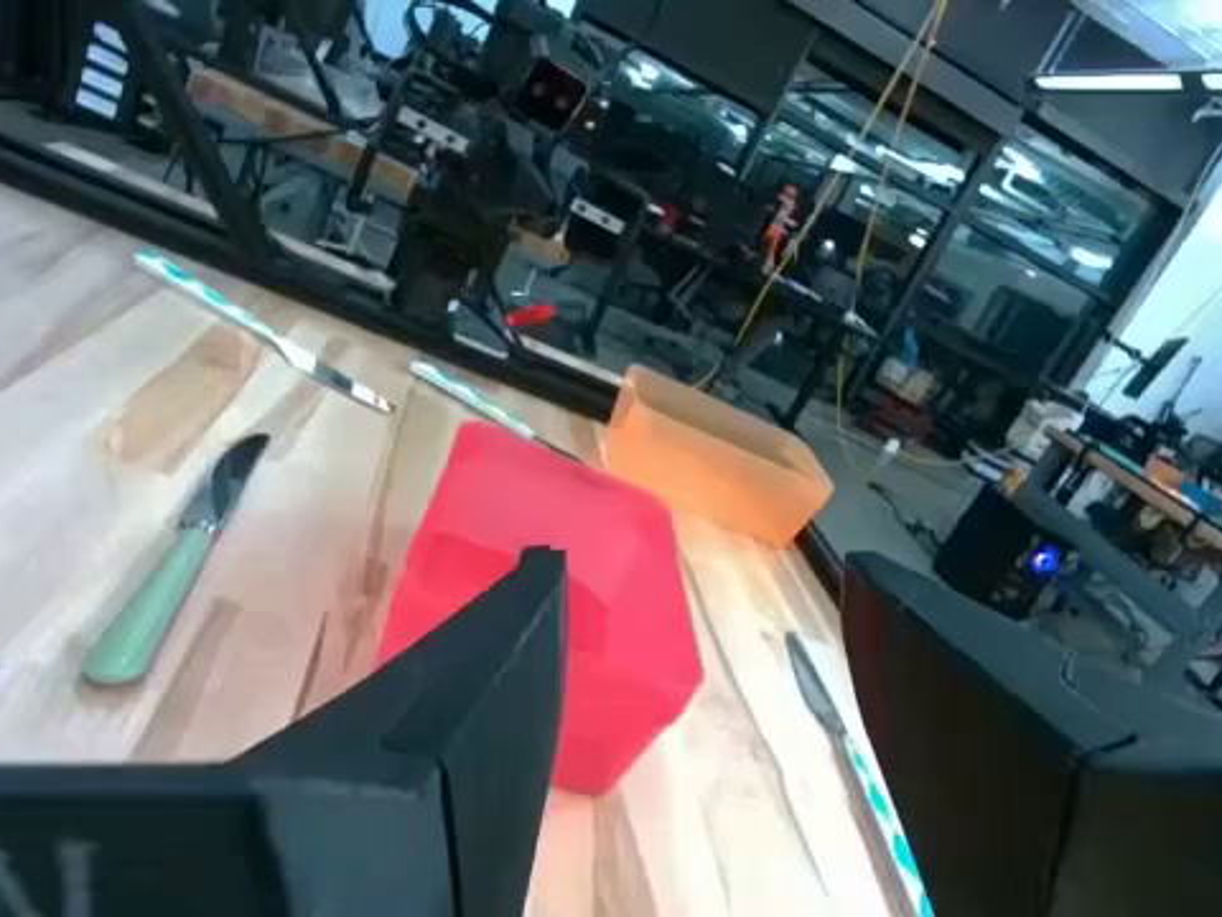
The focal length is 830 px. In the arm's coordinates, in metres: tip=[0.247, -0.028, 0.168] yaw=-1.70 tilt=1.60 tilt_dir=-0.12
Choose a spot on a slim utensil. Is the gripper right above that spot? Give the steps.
Slim utensil: at (128, 645)
Going straight down, the gripper lands: below the image
Error right in the image ≈ -0.125 m
Error up in the image ≈ 0.155 m
Image right, in the arm's axes = (cos(yaw), sin(yaw)) = (cos(-1.70), sin(-1.70)) = (-0.129, -0.992)
Image up, in the arm's axes = (-sin(yaw), cos(yaw)) = (0.992, -0.129)
Move = error right × image right + error up × image up = -0.125 × (-0.129, -0.992) + 0.155 × (0.992, -0.129) = (0.170, 0.104) m
New position = tip + move = (0.247, -0.028) + (0.170, 0.104) = (0.417, 0.076) m
Length of the move = √(0.170² + 0.104²) = 0.199 m
Lined up (within 0.02 m)? 0.199 ≥ 0.02, so no
